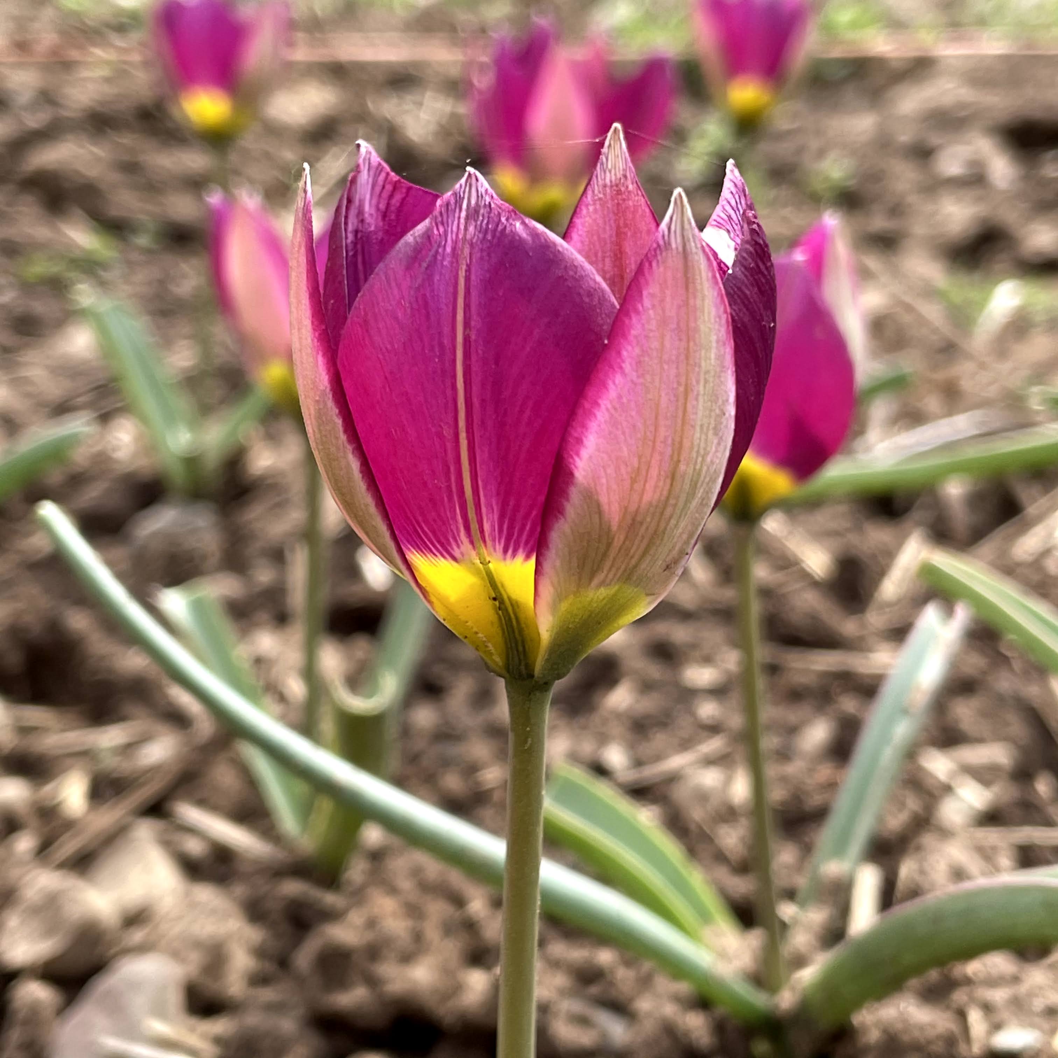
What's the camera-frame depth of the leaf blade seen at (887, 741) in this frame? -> approx. 0.250 meters
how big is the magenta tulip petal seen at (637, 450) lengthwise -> approx. 0.041 meters
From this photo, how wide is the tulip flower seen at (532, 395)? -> approx. 0.041 meters
